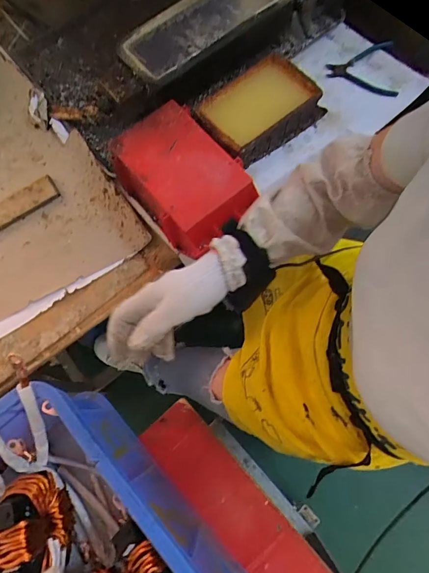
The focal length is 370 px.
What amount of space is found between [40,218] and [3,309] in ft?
0.621

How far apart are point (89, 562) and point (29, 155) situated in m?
0.762

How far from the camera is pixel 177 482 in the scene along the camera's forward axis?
2.034 feet

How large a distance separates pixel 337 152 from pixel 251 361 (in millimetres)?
390

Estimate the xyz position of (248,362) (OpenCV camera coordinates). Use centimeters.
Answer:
(6.0, 13.7, 67.2)

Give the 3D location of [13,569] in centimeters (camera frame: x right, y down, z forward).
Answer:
(-24.2, 34.1, 45.1)

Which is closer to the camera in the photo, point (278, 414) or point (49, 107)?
point (278, 414)

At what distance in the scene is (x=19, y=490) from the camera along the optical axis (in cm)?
49.9

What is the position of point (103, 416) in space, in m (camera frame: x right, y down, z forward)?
(-0.178, 0.208, 0.600)

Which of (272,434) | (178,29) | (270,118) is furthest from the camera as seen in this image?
(270,118)

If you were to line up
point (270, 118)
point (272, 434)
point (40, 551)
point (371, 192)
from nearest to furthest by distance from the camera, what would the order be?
1. point (371, 192)
2. point (40, 551)
3. point (272, 434)
4. point (270, 118)

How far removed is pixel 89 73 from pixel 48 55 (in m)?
0.087

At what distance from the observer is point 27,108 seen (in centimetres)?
75.3

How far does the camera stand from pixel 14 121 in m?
0.779

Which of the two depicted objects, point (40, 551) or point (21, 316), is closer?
point (40, 551)

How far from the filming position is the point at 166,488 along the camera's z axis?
1.966 feet

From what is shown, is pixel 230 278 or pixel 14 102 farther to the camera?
pixel 14 102

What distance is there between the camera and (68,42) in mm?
850

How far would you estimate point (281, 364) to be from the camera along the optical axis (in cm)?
58.3

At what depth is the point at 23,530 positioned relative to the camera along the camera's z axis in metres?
0.468

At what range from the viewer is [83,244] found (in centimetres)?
72.1

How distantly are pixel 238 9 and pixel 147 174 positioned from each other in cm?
37.6

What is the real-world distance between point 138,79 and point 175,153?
0.205m
